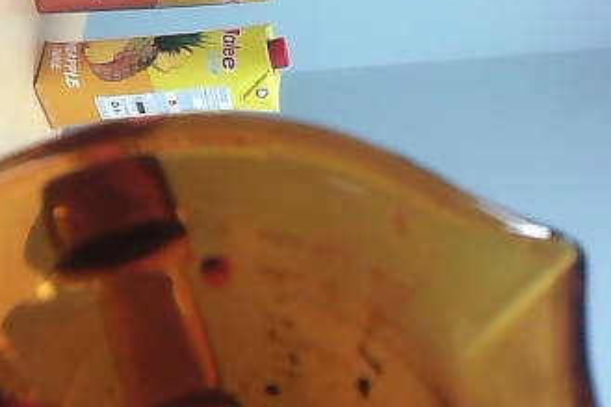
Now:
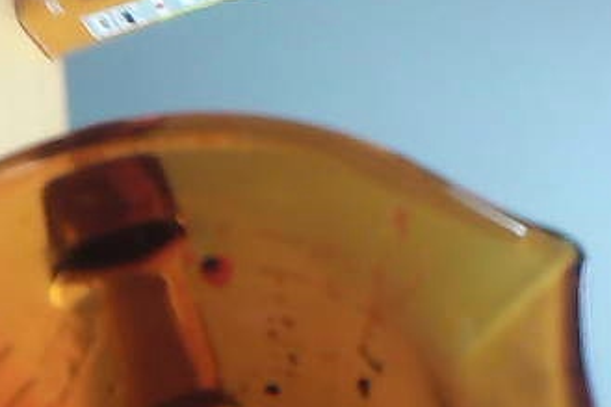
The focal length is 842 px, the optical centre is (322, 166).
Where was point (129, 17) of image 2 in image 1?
[140, 107]
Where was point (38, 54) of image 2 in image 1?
[42, 121]
